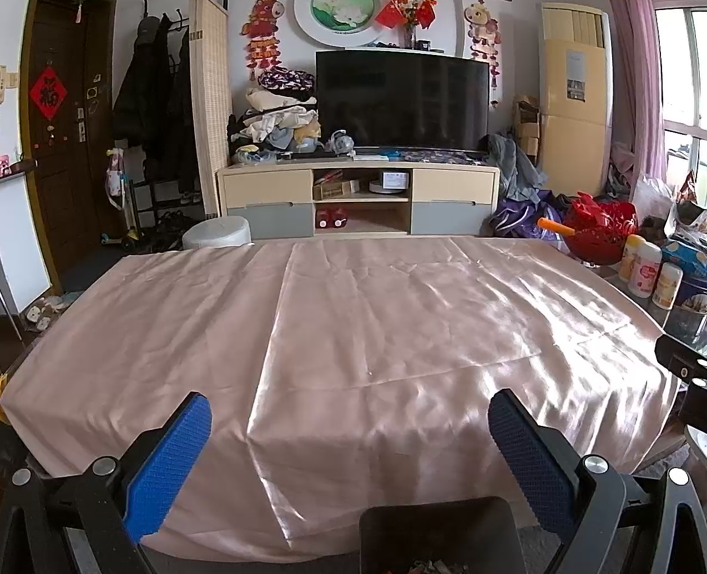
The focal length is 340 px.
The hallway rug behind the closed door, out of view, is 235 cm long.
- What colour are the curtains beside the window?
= The curtains are pink.
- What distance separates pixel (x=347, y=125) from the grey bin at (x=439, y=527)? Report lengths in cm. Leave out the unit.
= 196.4
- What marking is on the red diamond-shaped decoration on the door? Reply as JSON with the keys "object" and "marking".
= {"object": "red diamond-shaped door decoration", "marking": "a Chinese character"}
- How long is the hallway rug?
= The hallway rug is 235 cm long.
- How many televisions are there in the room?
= There is one television.
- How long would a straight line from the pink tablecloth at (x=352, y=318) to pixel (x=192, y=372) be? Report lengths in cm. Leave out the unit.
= 21.9
